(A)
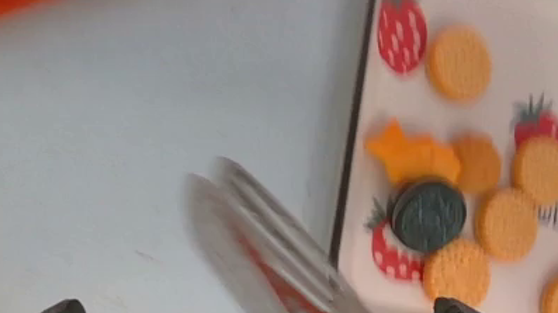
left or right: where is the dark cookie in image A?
right
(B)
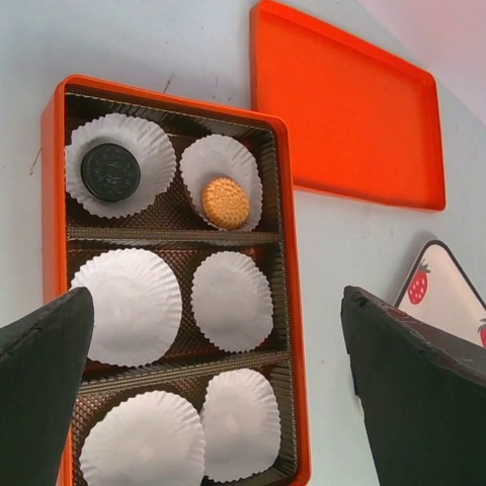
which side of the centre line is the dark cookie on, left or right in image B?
left
